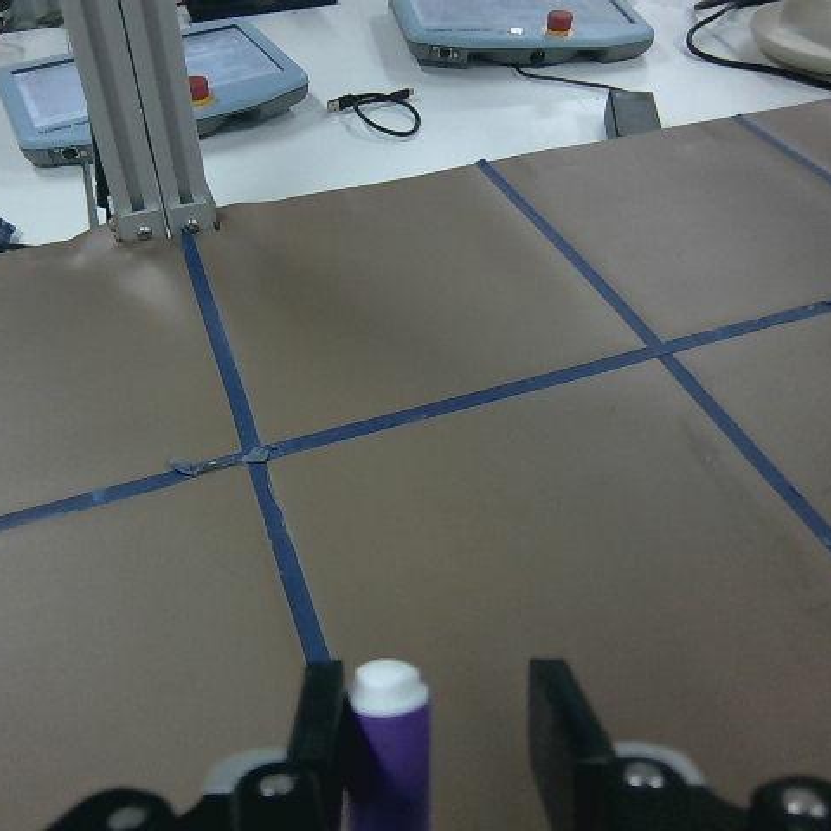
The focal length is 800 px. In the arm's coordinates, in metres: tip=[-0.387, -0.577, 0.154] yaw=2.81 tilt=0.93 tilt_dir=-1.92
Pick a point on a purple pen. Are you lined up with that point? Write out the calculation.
Purple pen: at (388, 741)
Where the gripper would land if lowered straight down: (435, 706)
Gap right in the image ≈ -0.009 m
Gap up in the image ≈ -0.013 m
Image right, in the arm's axes = (cos(yaw), sin(yaw)) = (cos(2.81), sin(2.81)) = (-0.946, 0.326)
Image up, in the arm's axes = (-sin(yaw), cos(yaw)) = (-0.326, -0.946)
Move = gap right × image right + gap up × image up = -0.009 × (-0.946, 0.326) + (-0.013) × (-0.326, -0.946) = (0.013, 0.009) m
New position = tip + move = (-0.387, -0.577) + (0.013, 0.009) = (-0.374, -0.568) m
Distance to move = √(0.013² + 0.009²) = 0.016 m
Lined up (within 0.02 m)? 0.016 < 0.02, so yes
